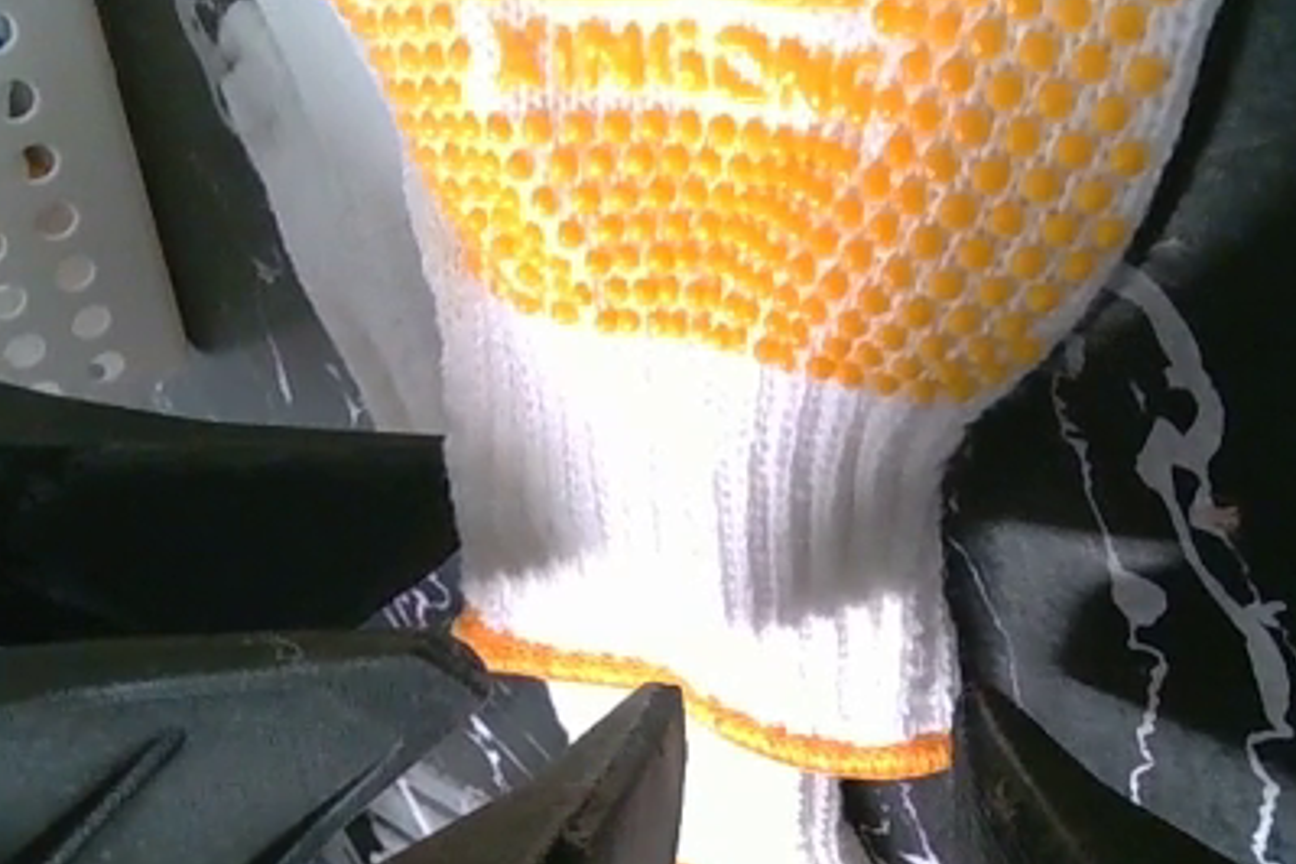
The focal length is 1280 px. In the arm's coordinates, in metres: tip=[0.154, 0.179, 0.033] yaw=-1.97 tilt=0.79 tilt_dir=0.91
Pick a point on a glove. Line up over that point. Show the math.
Glove: pixel (784, 56)
Where the gripper would land: (891, 654)
Error right in the picture ≈ -0.015 m
Error up in the picture ≈ 0.070 m
Picture right, in the arm's axes = (cos(yaw), sin(yaw)) = (cos(-1.97), sin(-1.97)) = (-0.389, -0.921)
Picture up, in the arm's axes = (-sin(yaw), cos(yaw)) = (0.921, -0.389)
Move = error right × picture right + error up × picture up = -0.015 × (-0.389, -0.921) + 0.070 × (0.921, -0.389) = (0.070, -0.013) m
Goal = tip + move = (0.154, 0.179) + (0.070, -0.013) = (0.224, 0.166) m
Distance to move = √(0.070² + (-0.013)²) = 0.071 m
Lined up to begin with (within 0.02 m)? 0.071 ≥ 0.02, so no
